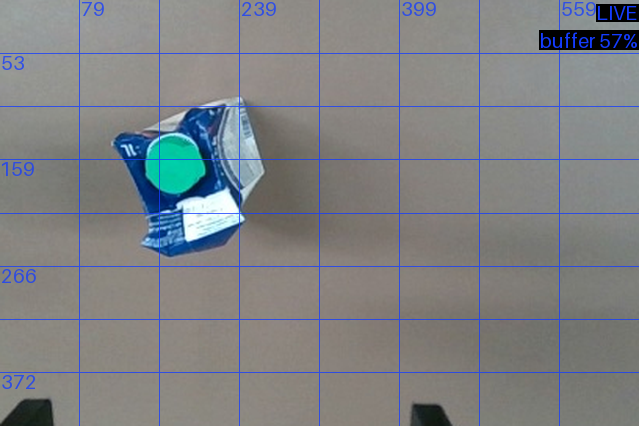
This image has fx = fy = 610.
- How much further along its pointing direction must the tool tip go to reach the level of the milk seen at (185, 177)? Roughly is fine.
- Approx. 7 inches.
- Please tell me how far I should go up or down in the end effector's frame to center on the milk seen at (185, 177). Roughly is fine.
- Up: 2 inches.
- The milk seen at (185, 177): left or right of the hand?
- Left.
